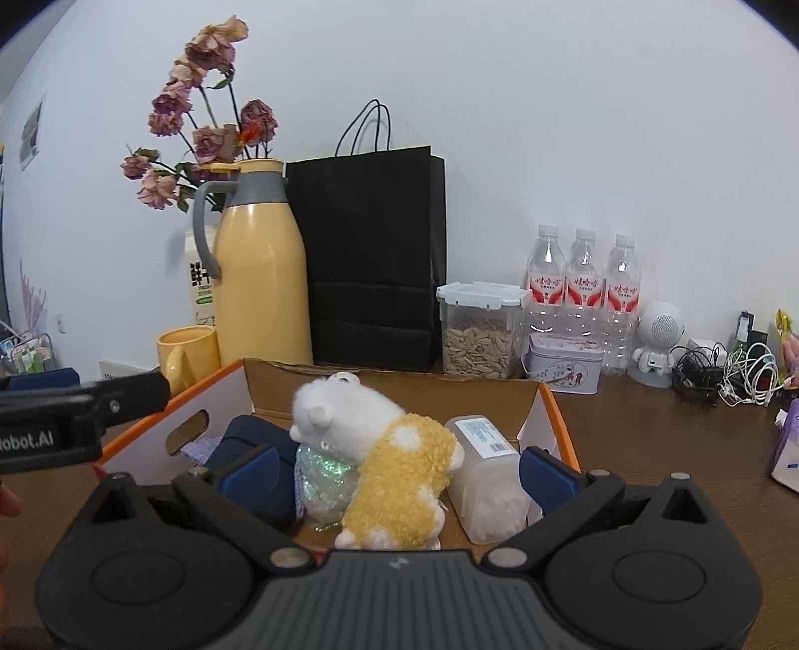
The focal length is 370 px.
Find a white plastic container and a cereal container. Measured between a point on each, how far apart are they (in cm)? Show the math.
White plastic container: at (564, 364), depth: about 47.3 cm
Cereal container: at (481, 314), depth: about 48.8 cm
Gap in the image plane: about 13.3 cm
Depth gap = 48.8 - 47.3 = 1.5 cm
Straight-line distance = sqrt(gap in the image plane^2 + depth gap^2) = sqrt(13.3^2 + 1.5^2) = 13.4 cm
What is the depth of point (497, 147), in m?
0.517
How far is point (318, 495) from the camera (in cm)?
24.5
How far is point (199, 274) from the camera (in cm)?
55.1
